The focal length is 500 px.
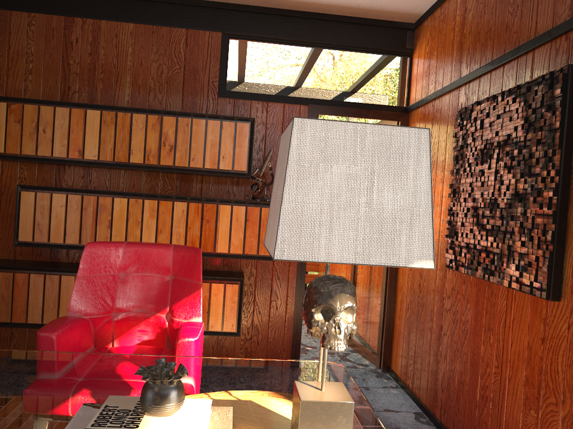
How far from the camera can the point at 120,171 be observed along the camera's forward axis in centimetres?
345

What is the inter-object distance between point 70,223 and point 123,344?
41.7 inches

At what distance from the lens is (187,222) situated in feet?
10.6

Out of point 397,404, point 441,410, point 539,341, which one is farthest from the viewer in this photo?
point 397,404

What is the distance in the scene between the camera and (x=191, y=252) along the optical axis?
2396 mm

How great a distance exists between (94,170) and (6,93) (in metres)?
0.77

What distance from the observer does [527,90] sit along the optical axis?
203 centimetres

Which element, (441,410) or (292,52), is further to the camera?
(292,52)

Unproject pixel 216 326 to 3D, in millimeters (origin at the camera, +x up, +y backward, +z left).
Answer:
(-732, -3237, 458)

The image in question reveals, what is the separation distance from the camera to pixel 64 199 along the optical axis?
3.12m

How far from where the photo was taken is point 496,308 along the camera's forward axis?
2283 mm

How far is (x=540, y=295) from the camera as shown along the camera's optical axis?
1.85 m

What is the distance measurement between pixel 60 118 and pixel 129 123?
16.5 inches

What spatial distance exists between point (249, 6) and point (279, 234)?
2975 millimetres

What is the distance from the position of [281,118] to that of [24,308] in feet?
6.89

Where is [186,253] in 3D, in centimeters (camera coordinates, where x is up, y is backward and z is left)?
(-19, -241, 49)

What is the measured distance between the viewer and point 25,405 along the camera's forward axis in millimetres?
1274

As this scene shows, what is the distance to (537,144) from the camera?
1940mm

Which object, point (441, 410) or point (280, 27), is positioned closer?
point (441, 410)

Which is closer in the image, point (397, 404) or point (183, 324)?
point (183, 324)

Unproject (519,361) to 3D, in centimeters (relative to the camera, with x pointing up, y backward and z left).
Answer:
(-62, -208, -97)

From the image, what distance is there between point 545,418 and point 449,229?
1063 millimetres

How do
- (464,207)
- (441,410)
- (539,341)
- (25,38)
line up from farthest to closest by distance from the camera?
(25,38), (441,410), (464,207), (539,341)
